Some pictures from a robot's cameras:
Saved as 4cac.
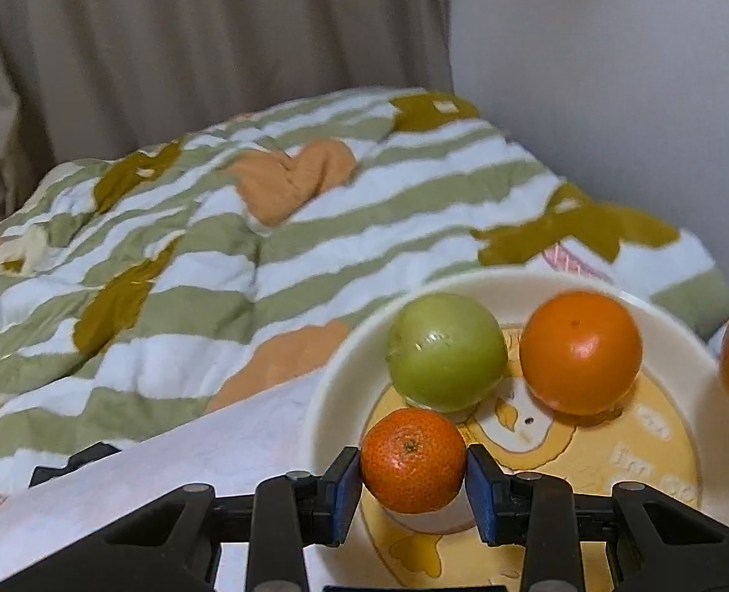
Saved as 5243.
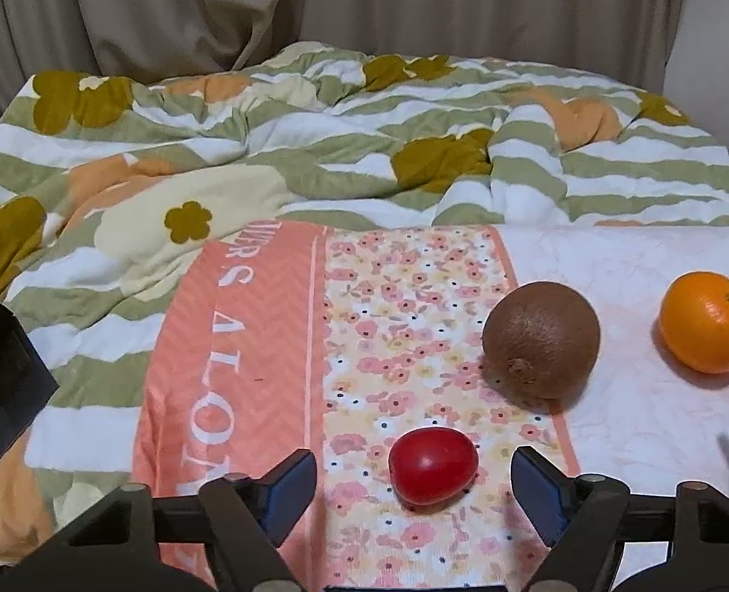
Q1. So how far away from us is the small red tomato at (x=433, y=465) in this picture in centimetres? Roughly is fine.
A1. 16

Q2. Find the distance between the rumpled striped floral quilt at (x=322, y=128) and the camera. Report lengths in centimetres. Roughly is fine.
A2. 76

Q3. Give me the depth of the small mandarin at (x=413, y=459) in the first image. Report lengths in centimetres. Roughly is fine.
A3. 13

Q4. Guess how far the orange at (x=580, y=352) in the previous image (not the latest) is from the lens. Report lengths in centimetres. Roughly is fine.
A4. 19

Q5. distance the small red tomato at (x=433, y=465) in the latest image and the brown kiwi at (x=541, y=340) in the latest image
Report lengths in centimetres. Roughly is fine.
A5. 7

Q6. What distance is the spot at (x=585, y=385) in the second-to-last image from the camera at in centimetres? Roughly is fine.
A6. 18

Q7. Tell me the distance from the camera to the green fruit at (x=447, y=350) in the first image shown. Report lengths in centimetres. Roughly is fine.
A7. 19

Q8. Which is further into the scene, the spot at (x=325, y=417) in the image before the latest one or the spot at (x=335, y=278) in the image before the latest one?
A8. spot at (x=335, y=278) in the image before the latest one

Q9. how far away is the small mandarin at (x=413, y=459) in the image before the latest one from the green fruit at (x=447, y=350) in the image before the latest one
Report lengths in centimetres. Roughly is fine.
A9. 7

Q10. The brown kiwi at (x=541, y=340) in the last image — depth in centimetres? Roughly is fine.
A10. 19

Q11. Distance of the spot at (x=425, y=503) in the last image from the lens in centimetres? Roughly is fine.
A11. 16

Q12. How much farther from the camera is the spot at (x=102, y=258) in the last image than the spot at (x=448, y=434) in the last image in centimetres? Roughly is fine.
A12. 39

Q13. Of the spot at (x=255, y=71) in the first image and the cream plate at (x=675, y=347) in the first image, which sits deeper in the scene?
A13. spot at (x=255, y=71) in the first image

